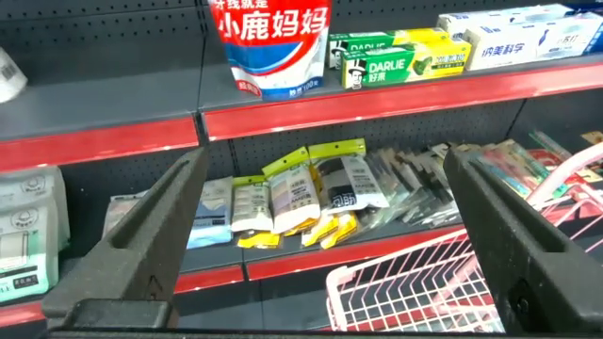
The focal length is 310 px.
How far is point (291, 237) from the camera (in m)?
0.774
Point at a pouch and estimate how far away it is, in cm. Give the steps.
Position in the image: (273, 42)
Endpoints: (225, 50), (325, 50)
Span in the image = 325 - 225 = 100 px
Physical span ≈ 12.9 cm
Distance = focal length * physical span / span in the image = 310 * 12.9 / 100 = 40.0 cm
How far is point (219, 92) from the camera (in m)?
0.455
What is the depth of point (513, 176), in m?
0.946
